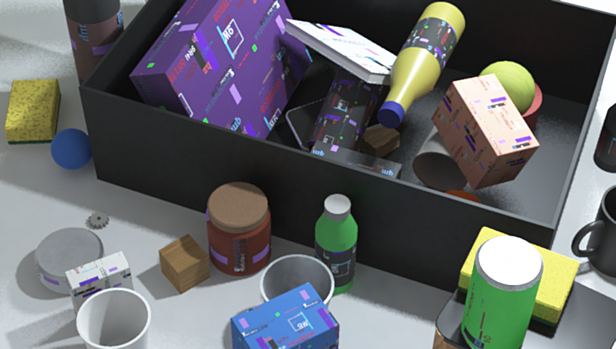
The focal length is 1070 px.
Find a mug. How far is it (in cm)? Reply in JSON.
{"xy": [600, 236], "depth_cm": 131.7}
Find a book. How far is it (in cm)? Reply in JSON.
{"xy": [346, 50], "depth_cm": 142.4}
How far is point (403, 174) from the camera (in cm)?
145.5
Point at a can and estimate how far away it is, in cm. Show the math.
Pixel: (345, 111)
Edges: (332, 144), (360, 78)
Size in pixels = sqrt((360 - 332)^2 + (144 - 78)^2) = 72 px
True size ≈ 9.9 cm
Distance from the camera = focal length * true size / size in pixels = 1070 * 9.9 / 72 = 147.1 cm
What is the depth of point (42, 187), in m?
1.44
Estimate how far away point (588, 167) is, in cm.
147.0
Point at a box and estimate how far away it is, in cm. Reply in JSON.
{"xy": [224, 64], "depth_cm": 138.8}
